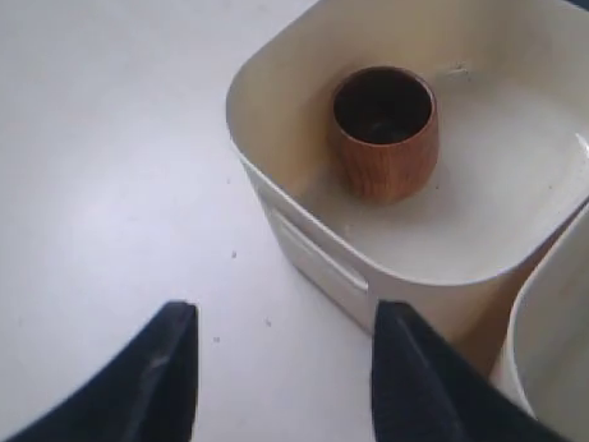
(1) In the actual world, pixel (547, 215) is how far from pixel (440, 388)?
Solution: 373 mm
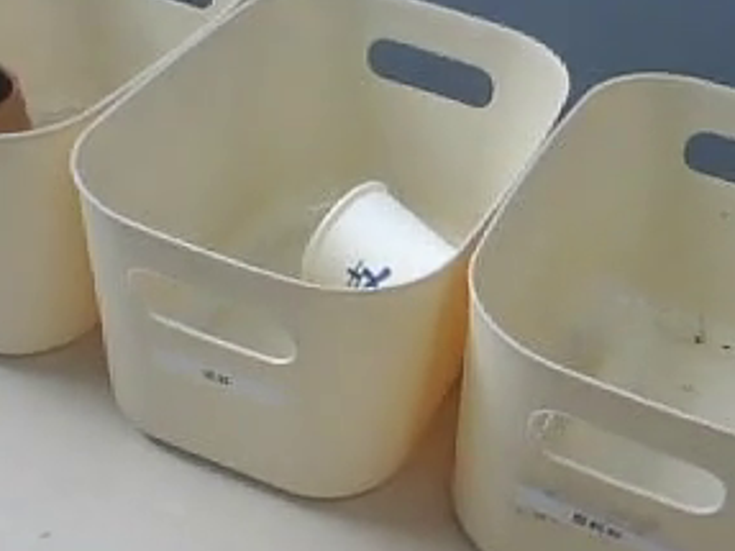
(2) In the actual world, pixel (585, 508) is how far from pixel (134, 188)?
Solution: 260 mm
